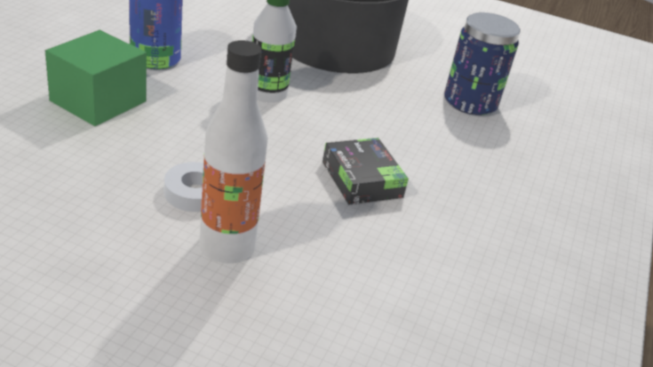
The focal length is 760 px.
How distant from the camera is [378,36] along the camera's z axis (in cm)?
113.0

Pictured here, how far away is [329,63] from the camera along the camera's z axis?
114.0 cm

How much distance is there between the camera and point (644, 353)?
167.4 cm

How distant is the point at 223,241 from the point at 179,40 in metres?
0.419

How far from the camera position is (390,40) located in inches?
45.45

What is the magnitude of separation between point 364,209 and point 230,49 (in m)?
0.298

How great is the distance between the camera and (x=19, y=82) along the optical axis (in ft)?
3.285

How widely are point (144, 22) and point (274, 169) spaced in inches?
11.54

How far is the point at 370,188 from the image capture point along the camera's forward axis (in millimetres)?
885

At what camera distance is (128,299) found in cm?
72.0

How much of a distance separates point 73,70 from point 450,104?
1.719ft

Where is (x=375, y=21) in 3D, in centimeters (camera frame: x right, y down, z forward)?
(7.1, -23.5, 110.8)

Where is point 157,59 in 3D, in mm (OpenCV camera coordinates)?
(-237, -175, 1063)

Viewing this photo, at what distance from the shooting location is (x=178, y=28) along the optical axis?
1059mm

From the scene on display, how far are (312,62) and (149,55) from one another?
24.3 cm

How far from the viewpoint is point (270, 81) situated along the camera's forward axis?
3.380 ft

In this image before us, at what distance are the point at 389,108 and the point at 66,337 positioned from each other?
57.6 cm

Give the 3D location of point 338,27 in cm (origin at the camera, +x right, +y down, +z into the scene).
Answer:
(1.8, -22.7, 110.3)
